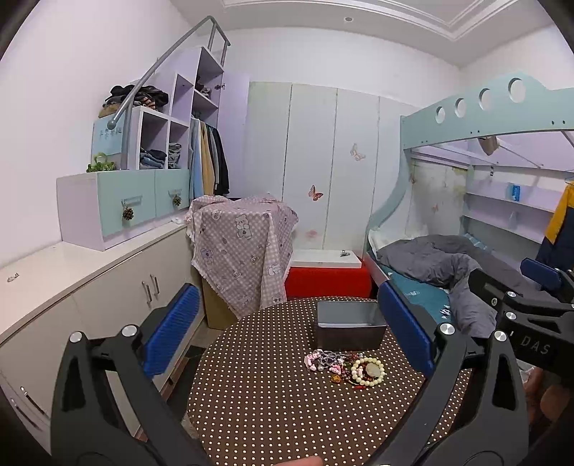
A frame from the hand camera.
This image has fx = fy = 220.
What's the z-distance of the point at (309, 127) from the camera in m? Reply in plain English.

The photo places the point at (309, 127) at a depth of 1.73 metres.

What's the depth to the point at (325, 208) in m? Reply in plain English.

Along the camera's viewing axis, the point at (325, 208) is 1.87 metres out.

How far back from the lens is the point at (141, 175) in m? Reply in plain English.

The point at (141, 175) appears at a camera distance of 0.80 metres.

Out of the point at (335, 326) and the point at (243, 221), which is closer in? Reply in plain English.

Looking at the point at (335, 326) and the point at (243, 221), the camera sits closer to the point at (335, 326).

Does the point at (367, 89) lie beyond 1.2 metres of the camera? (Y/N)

Y

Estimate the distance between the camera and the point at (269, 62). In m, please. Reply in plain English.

The point at (269, 62) appears at a camera distance of 1.60 metres.

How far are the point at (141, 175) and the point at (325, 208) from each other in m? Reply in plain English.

The point at (325, 208) lies at a distance from the point at (141, 175) of about 1.44 metres.

